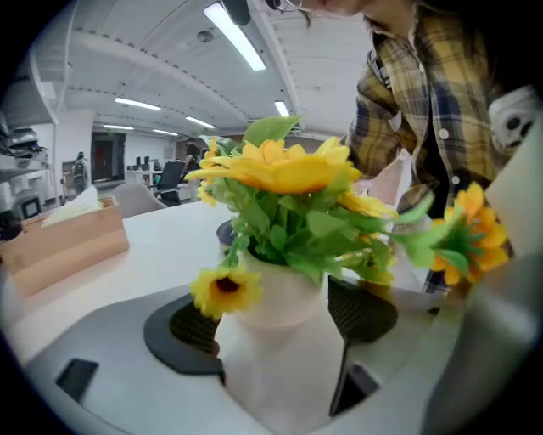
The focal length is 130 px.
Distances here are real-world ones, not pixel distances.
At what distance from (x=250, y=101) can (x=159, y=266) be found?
4.14m

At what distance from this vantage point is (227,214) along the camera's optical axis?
0.42 metres

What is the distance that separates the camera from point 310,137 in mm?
4051

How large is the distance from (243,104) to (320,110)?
2.12 m

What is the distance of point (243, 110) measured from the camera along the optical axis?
323.3 cm

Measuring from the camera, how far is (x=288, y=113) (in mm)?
2644

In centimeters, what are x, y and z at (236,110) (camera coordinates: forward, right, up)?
(317.3, -115.1, 324.9)

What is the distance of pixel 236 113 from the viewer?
127.58 inches

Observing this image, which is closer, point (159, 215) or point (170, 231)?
point (170, 231)

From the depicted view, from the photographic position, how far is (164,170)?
1.39 metres

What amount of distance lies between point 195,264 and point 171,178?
180.5 cm

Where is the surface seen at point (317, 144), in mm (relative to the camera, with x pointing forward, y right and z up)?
(4088, 1552, 2581)

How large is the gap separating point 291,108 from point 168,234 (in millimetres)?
4074

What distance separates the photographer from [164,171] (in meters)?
1.39

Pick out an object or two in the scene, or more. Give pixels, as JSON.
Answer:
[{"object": "white flower pot", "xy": [284, 347]}, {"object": "tan box", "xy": [63, 242]}]

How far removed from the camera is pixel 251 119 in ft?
12.56
